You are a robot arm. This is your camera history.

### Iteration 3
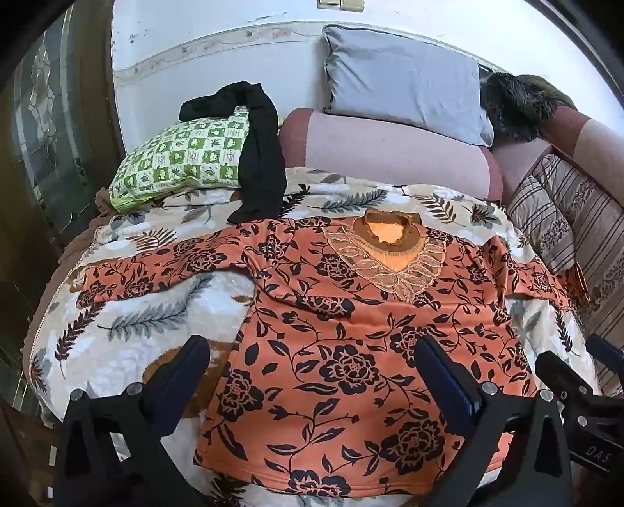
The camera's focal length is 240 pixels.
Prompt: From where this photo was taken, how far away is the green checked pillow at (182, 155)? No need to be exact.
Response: 0.49 m

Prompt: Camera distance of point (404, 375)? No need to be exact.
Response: 0.27 m

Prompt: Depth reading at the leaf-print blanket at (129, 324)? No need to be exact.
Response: 0.30 m


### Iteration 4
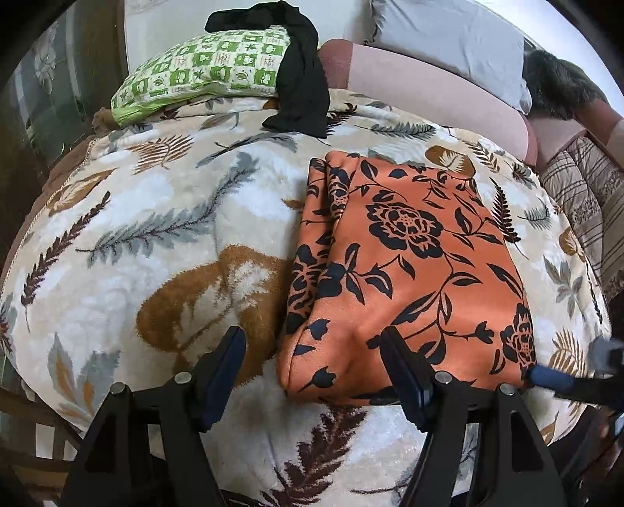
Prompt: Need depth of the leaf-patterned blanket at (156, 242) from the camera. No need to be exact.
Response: 0.20 m

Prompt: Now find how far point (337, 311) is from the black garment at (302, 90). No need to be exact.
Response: 0.45 m

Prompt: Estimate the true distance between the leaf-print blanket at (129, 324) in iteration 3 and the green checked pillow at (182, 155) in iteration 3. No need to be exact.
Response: 0.42 m

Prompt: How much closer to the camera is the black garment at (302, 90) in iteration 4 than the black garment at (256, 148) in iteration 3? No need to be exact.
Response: 0.15 m

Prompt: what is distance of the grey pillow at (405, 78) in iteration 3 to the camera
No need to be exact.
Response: 0.56 m

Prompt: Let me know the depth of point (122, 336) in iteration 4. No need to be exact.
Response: 0.14 m

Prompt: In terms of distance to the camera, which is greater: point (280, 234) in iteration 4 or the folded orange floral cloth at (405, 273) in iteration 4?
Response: point (280, 234) in iteration 4

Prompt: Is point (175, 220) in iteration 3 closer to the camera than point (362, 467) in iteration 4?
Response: no

